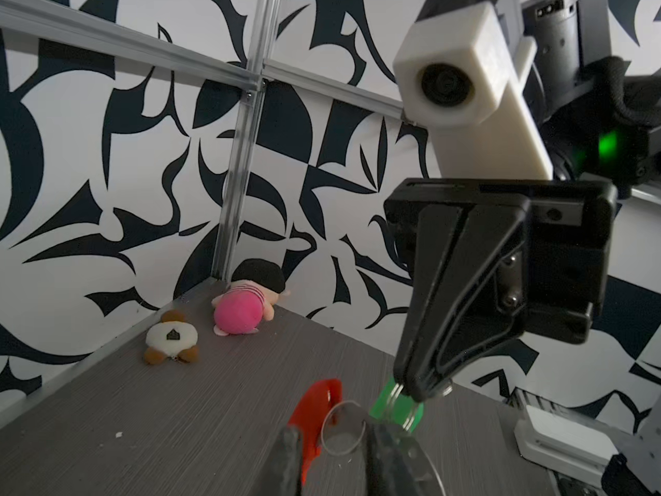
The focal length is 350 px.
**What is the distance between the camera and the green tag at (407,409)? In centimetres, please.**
approx. 13.4 cm

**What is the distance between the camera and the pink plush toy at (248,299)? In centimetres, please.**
approx. 64.8 cm

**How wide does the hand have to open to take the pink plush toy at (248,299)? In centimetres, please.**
approx. 10.3 cm

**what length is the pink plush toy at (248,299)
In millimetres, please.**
approx. 172 mm

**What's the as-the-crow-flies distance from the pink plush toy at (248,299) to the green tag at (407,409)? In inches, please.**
approx. 21.5 in

